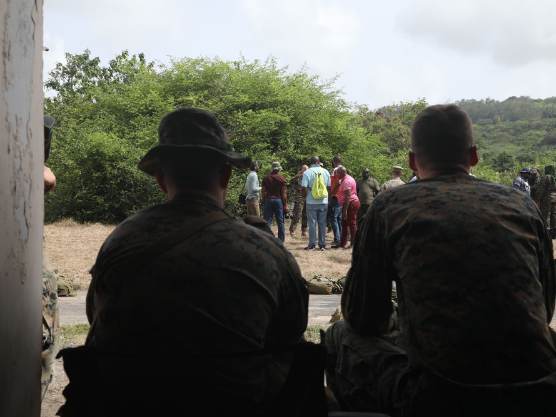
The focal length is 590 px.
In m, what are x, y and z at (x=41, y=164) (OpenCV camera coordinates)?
(-0.94, -0.17, 2.35)

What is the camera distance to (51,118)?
3.58 m

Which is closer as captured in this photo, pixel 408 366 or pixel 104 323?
pixel 104 323

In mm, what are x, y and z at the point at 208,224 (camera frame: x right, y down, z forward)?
(-219, 51, 1868)

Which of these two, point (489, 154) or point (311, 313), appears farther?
point (489, 154)

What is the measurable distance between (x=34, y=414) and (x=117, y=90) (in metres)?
24.9

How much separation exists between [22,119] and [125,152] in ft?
64.7

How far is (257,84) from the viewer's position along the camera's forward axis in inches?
917

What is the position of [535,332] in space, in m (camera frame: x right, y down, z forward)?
(0.89, 0.43, 2.07)

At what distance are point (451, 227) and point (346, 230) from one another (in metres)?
10.8

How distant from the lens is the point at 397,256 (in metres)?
2.33

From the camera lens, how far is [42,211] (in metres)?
2.51

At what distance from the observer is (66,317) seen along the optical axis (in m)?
6.37

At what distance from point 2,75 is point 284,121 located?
67.1 feet

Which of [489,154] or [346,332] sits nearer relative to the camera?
[346,332]

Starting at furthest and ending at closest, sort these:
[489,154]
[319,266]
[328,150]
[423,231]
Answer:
[489,154], [328,150], [319,266], [423,231]

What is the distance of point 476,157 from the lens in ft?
8.72

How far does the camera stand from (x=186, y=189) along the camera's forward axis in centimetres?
205

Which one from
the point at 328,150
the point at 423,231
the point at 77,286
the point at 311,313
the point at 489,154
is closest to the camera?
the point at 423,231

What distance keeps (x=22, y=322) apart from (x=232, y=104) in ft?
68.7

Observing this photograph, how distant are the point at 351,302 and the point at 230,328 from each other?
3.09 feet

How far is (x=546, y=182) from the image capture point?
15.3 meters

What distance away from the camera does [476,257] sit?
6.99ft
